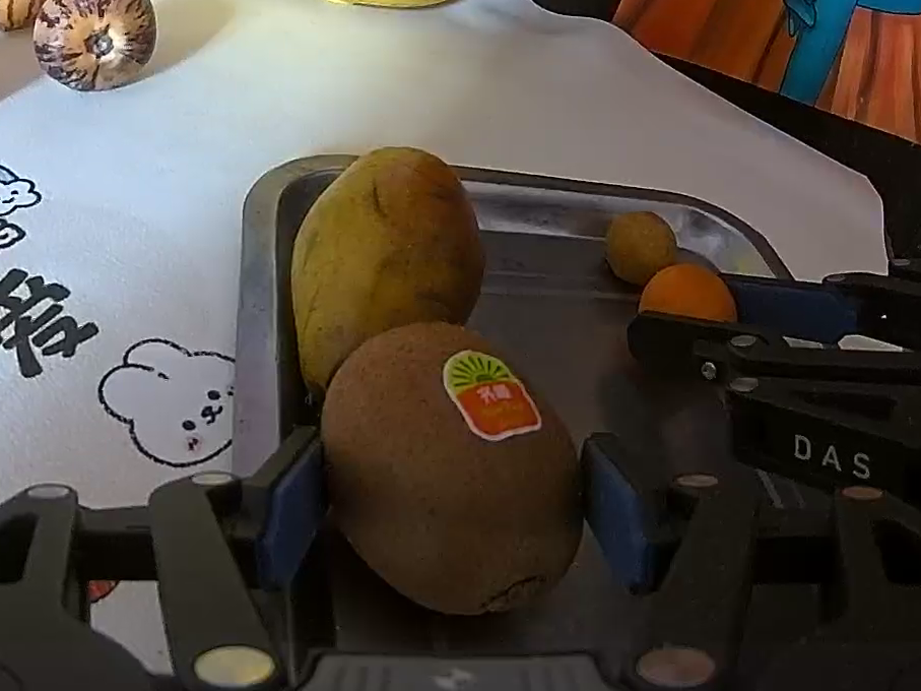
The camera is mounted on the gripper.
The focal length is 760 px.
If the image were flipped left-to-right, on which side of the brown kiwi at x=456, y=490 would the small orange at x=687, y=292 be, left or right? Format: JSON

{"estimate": "left"}

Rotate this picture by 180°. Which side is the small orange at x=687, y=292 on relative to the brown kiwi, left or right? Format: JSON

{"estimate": "left"}

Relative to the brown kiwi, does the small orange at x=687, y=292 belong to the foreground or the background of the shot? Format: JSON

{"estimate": "the background"}

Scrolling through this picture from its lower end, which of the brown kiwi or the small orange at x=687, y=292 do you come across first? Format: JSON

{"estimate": "the brown kiwi"}

